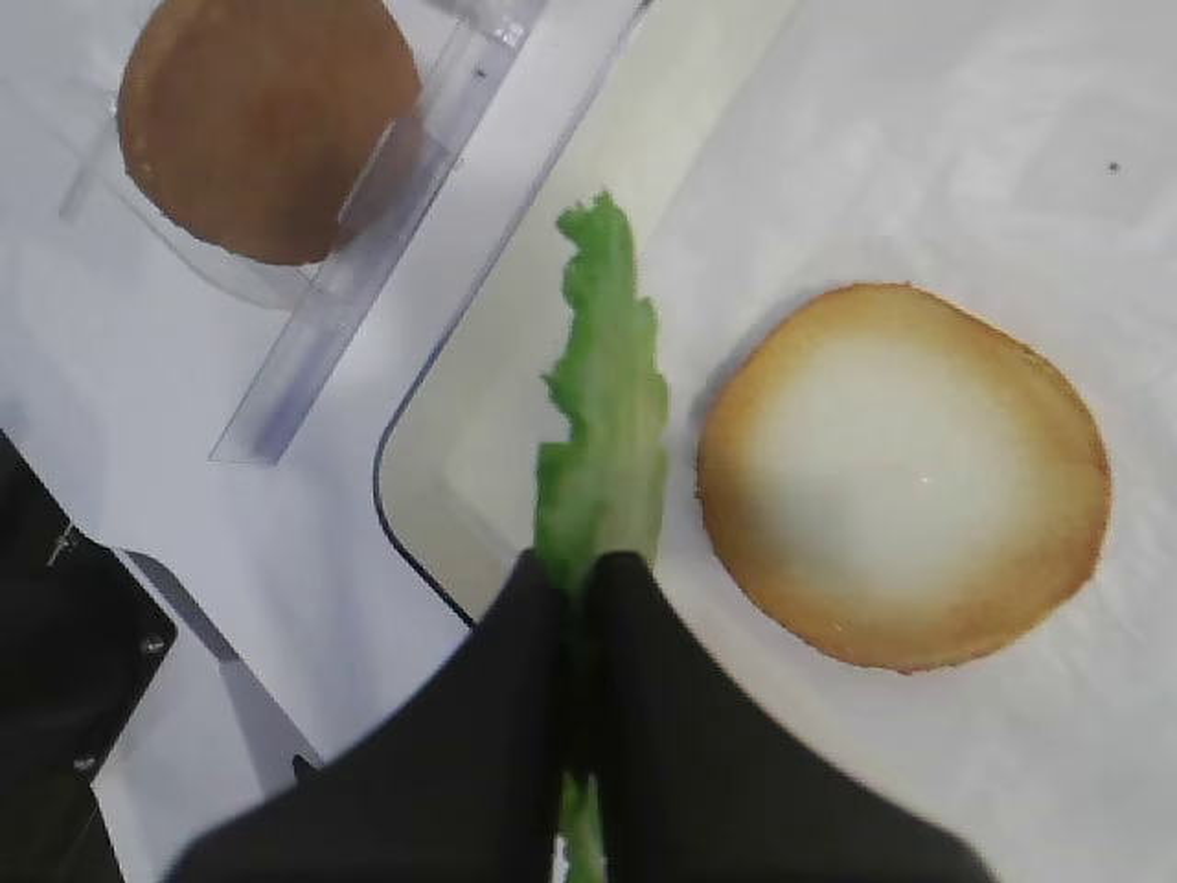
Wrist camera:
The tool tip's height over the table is 148 mm.
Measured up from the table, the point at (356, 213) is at 23 mm.
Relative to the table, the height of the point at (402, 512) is 22 mm.
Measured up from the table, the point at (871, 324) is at 22 mm.
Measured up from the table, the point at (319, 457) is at 0 mm.
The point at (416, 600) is 0 mm above the table.
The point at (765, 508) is 22 mm above the table.
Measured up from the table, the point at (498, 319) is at 16 mm.
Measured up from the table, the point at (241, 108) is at 75 mm.
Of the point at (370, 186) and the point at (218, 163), the point at (218, 163) is higher.
